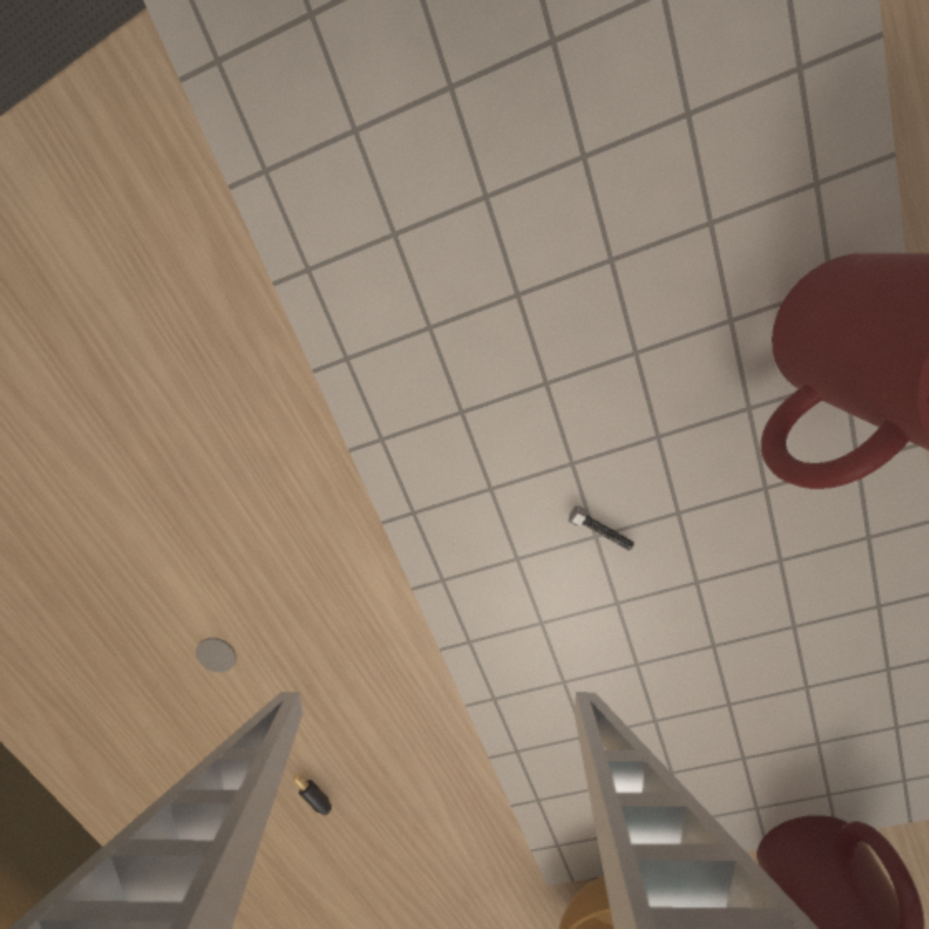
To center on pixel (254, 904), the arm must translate left.
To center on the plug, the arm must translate left.
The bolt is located 18.8 cm from the end effector's fingertips.
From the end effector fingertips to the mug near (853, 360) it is 18.7 cm.
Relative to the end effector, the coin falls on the left.
